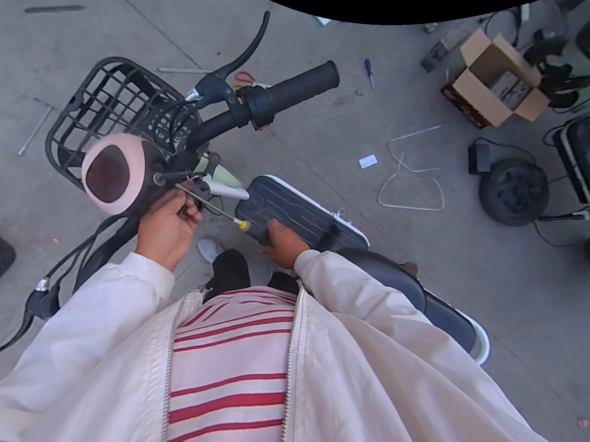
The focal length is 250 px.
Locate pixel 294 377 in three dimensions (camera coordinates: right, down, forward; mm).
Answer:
(0, 120, 194)

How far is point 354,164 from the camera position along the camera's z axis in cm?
139.5

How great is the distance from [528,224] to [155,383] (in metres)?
1.959

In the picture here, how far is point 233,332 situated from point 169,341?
0.053 metres

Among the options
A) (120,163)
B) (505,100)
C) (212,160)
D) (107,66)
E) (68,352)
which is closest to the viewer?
(68,352)

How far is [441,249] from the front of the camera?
1457mm

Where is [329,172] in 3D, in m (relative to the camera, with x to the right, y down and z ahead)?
(0.189, -0.269, 1.394)

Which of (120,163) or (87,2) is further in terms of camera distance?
(87,2)

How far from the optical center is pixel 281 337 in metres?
0.222

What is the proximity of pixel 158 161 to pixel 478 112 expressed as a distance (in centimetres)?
159.7

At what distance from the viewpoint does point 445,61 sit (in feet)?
4.807

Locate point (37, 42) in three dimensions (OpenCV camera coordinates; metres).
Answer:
(-1.369, -0.948, 1.341)

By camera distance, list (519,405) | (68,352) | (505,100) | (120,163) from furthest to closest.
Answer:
(519,405), (505,100), (120,163), (68,352)

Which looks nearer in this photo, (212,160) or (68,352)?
(68,352)

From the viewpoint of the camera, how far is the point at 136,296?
296mm

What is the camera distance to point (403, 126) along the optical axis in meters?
1.438

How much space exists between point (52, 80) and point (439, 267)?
2379 millimetres

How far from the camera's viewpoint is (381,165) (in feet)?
4.616

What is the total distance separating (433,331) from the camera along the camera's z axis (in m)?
0.260

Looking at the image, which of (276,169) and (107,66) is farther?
(276,169)

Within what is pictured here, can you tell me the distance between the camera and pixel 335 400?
17.3 centimetres

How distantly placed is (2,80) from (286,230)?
1.887m

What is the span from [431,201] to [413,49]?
84.6 centimetres
